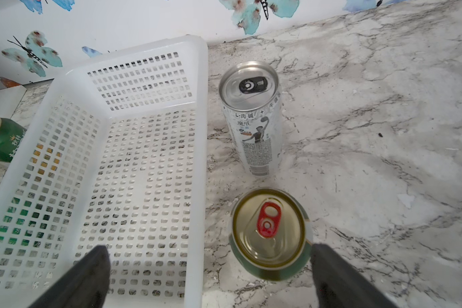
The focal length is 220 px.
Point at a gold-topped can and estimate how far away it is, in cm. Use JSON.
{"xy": [271, 237], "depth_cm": 16.3}
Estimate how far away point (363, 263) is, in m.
0.23
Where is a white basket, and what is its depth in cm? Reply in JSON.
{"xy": [103, 179], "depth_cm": 36.5}
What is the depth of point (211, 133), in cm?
36.0
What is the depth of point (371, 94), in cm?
31.9
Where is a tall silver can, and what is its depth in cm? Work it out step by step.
Location: (248, 86)
Endpoints: (227, 122), (281, 115)
Span in pixels = sqrt((281 - 227)^2 + (122 - 115)^2) = 54 px
True span: about 4.9 cm
Distance from the camera = focal length * true span / span in pixels = 220 * 4.9 / 54 = 20.0 cm
